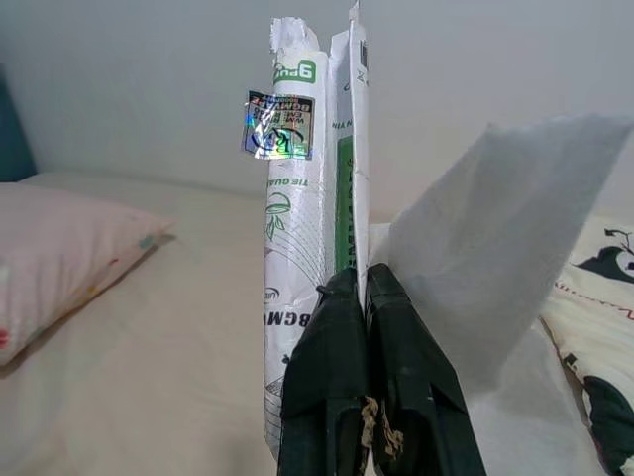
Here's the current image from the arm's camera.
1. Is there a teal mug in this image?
No
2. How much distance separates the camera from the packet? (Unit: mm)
114 mm
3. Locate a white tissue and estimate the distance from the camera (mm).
(x=494, y=269), 89 mm
